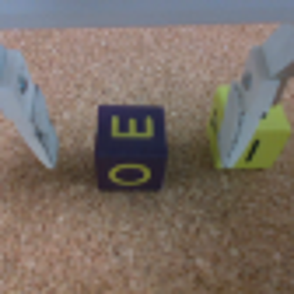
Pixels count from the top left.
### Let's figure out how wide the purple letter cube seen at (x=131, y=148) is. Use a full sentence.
To grasp the purple letter cube seen at (x=131, y=148), the gripper must open about 34 mm.

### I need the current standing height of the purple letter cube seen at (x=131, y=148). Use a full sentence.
As it sits, the purple letter cube seen at (x=131, y=148) is 34 mm tall.

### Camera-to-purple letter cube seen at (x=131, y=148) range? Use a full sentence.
Measured from the camera, the purple letter cube seen at (x=131, y=148) is 178 mm away.

